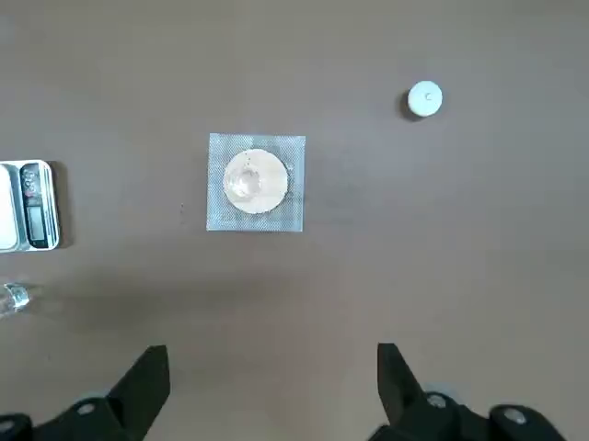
Input: Range to pixel (105, 118)? Measure in cm. A rough figure will do. Digits only.
Output: 58
Input: How much is the distance from pixel (105, 156) to pixel (197, 423)? Measure in cm. A rough figure will do. Digits only.
Output: 49
Input: Which is nearer to us in this shot, pixel (127, 383) or pixel (494, 29)?
Output: pixel (127, 383)
